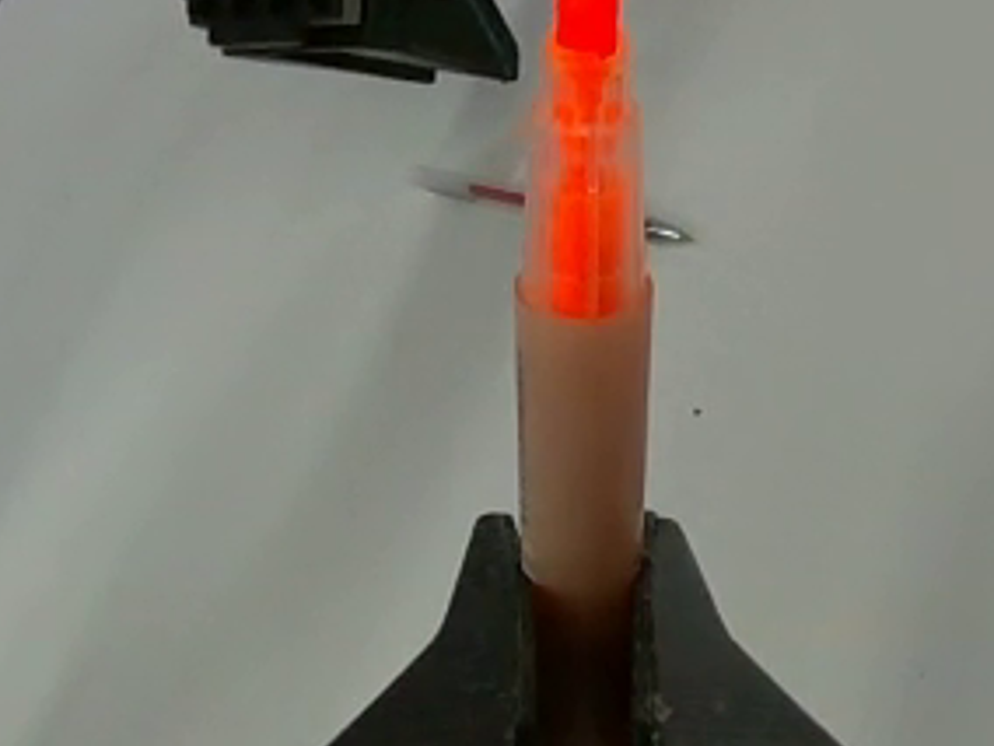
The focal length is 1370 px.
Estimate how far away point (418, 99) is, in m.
0.565
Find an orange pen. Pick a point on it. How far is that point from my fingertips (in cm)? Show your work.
Where the fingertips would meet: at (592, 555), depth: about 14.9 cm
Orange pen: at (582, 288), depth: about 10.3 cm
Forward = object depth - fingertip depth = 10.3 - 14.9 = -4.6 cm
Right of the fingertips: about 0.0 cm
Down from the fingertips: about -2.6 cm
Distance = sqrt(forward^2 + right^2 + down^2) = sqrt((-4.6)^2 + 0.0^2 + (-2.6)^2) = 5.3 cm
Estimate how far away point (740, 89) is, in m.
0.484
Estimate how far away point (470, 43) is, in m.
0.466
